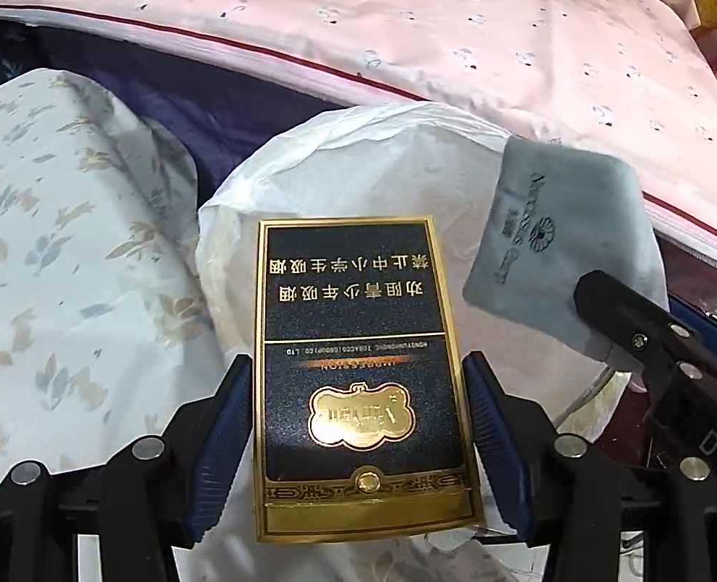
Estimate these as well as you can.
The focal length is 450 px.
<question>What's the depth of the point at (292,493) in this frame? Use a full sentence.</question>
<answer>The point at (292,493) has a depth from the camera of 98 mm.</answer>
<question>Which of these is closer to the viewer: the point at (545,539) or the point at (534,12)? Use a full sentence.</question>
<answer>Looking at the point at (545,539) and the point at (534,12), what sits nearer the lens is the point at (545,539).</answer>
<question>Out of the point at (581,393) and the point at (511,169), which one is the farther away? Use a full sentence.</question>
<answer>From the camera's viewpoint, the farther of the point at (581,393) and the point at (511,169) is the point at (581,393).</answer>
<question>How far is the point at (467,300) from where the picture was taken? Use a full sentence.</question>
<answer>The point at (467,300) has a depth from the camera of 190 mm.</answer>
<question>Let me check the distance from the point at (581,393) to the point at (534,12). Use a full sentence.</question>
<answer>The actual distance between the point at (581,393) and the point at (534,12) is close to 457 mm.</answer>
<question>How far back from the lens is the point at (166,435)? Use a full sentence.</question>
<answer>From where the picture was taken, the point at (166,435) is about 83 mm away.</answer>
